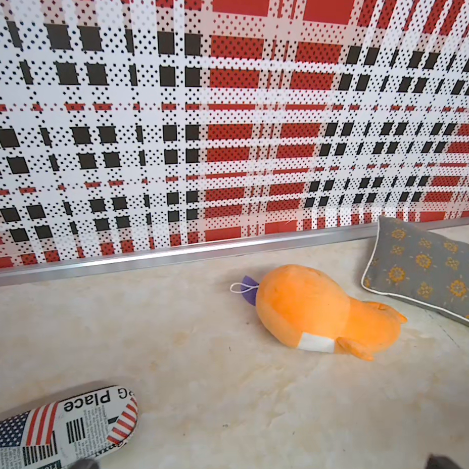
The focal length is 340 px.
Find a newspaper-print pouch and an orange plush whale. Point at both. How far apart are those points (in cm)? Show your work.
Newspaper-print pouch: pixel (20, 451), depth ≈ 30.6 cm
Orange plush whale: pixel (311, 314), depth ≈ 40.2 cm
Difference across the image ≈ 29.5 cm
Depth difference = 40.2 - 30.6 = 9.6 cm
Straight-line distance = √(difference across the image² + depth difference²) = √(29.5² + 9.6²) = 31.0 cm
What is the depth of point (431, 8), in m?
0.465
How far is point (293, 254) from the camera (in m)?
0.590
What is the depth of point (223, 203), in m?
0.584
